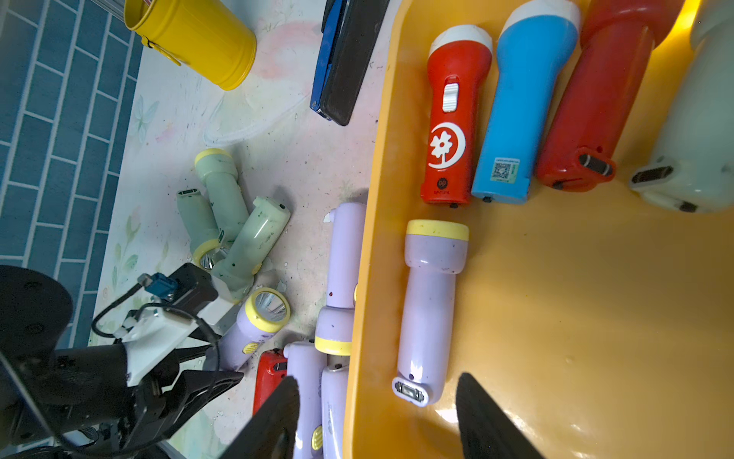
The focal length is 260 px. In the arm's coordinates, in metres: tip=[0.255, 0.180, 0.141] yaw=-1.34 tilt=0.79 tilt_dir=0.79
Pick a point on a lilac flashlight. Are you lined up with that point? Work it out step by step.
Lilac flashlight: at (437, 241)
Going straight down, the gripper lands at: (436, 341)
Error right in the image: about 0.005 m
Error up in the image: about 0.062 m
Image right, in the arm's axes = (cos(yaw), sin(yaw)) = (cos(-1.34), sin(-1.34)) = (0.229, -0.973)
Image up, in the arm's axes = (-sin(yaw), cos(yaw)) = (0.973, 0.229)
Move = error right * image right + error up * image up = 0.005 * (0.229, -0.973) + 0.062 * (0.973, 0.229) = (0.061, 0.009) m
New position = tip + move = (0.255, 0.180) + (0.061, 0.009) = (0.316, 0.189) m
Distance to move = sqrt(0.061^2 + 0.009^2) = 0.062 m
Lined up (within 0.02 m)? 0.062 >= 0.02, so no
